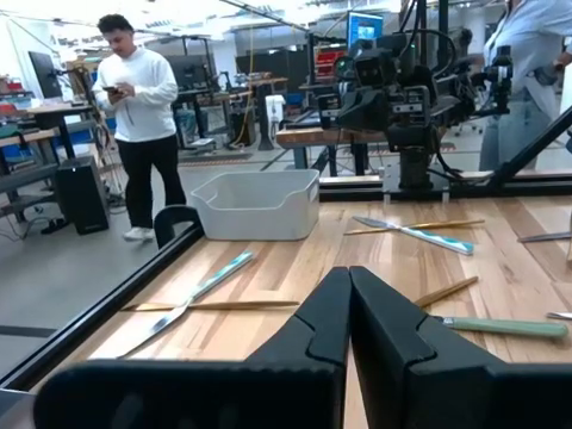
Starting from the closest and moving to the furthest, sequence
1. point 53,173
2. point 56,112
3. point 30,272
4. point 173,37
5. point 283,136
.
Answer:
point 283,136
point 30,272
point 53,173
point 56,112
point 173,37

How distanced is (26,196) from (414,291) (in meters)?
4.363

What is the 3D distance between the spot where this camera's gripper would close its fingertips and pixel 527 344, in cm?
30.7

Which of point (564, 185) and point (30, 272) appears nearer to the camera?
point (564, 185)

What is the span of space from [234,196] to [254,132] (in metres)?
4.721

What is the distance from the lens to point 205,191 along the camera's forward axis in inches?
26.87

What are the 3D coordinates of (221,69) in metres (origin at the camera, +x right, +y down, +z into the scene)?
(-0.814, -1.841, 4.994)

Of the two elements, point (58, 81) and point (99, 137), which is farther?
point (99, 137)

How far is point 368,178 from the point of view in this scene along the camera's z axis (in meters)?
0.838

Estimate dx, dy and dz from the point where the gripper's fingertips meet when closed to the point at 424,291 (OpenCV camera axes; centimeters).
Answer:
(14.1, 6.8, 32.2)

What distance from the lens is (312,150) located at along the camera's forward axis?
253.7 cm

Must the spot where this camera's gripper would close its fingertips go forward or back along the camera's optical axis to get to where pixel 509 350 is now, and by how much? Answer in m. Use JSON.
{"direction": "forward", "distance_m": 0.213}

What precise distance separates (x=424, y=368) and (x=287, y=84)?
16.033ft

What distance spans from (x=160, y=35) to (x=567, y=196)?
5.166 m

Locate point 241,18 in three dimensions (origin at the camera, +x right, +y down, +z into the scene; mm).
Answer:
(-525, -2344, 4672)

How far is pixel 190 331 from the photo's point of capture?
419mm

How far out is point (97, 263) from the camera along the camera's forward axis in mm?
2865

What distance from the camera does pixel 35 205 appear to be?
3.986 meters

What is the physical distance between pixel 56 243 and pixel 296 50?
3175 mm

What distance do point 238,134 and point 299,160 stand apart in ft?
11.864

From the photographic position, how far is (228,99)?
16.892ft

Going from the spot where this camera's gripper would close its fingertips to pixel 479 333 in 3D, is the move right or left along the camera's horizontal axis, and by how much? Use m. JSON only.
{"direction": "right", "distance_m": 0.164}

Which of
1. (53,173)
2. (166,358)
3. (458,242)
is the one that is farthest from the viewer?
(53,173)

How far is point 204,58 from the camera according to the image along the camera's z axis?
4.992m

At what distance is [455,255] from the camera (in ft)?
1.628

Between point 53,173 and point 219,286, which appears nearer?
point 219,286

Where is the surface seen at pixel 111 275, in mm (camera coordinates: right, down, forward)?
(-1156, 409, 2660)
